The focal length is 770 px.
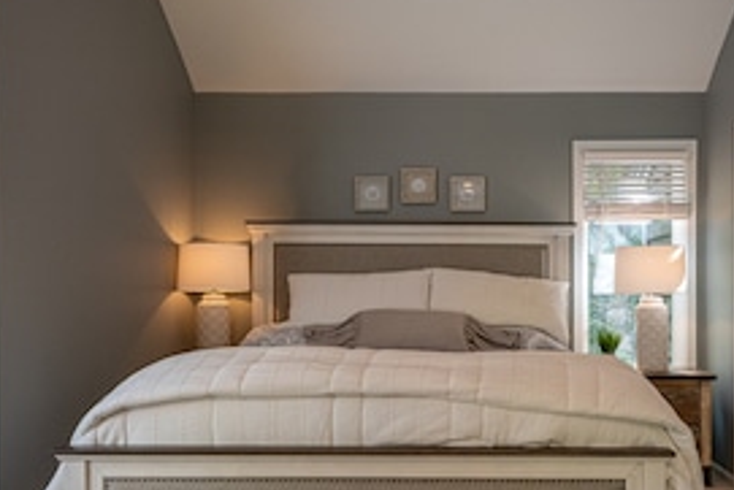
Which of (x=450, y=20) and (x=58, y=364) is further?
(x=450, y=20)

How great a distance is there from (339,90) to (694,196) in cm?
232

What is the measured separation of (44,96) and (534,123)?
2951 mm

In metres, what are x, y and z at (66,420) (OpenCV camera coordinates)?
(-1.31, 0.78, 3.34)

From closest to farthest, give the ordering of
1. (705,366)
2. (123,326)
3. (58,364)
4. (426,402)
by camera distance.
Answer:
(426,402) → (58,364) → (123,326) → (705,366)

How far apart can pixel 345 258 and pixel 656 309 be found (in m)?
1.88

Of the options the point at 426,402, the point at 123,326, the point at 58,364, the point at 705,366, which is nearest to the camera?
the point at 426,402

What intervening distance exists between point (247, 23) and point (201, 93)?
651 millimetres

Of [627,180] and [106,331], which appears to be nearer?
[106,331]

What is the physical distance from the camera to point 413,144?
5026 mm

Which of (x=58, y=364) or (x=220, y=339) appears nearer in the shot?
(x=58, y=364)

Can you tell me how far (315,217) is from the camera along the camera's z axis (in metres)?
4.99

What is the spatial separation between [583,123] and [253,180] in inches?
83.8

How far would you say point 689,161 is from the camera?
16.0 ft

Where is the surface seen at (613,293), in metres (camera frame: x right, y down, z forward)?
(1.54, 0.32, 4.82)

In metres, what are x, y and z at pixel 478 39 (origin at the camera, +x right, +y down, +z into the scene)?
(0.66, -1.19, 4.71)

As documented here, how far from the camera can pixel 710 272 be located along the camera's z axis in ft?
15.4

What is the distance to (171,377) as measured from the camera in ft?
8.62

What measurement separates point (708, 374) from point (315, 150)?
271cm

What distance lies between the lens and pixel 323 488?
2467mm

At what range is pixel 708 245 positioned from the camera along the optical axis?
4750 mm

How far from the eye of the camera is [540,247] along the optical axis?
485cm

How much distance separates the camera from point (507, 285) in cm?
457
